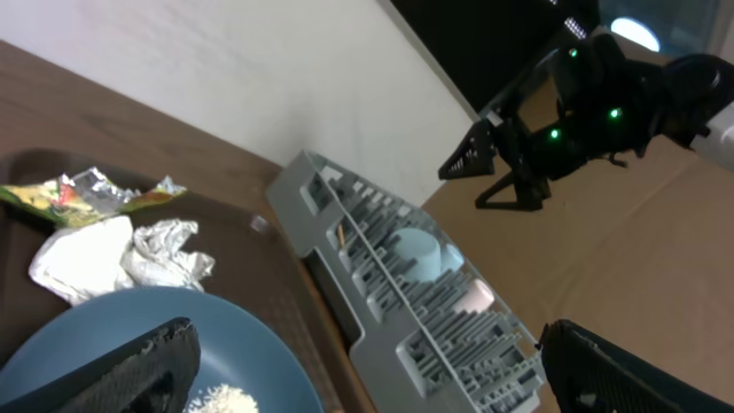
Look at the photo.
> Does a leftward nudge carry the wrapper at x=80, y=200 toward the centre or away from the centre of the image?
Away from the centre.
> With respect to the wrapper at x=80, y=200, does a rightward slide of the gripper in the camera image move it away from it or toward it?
Away from it.
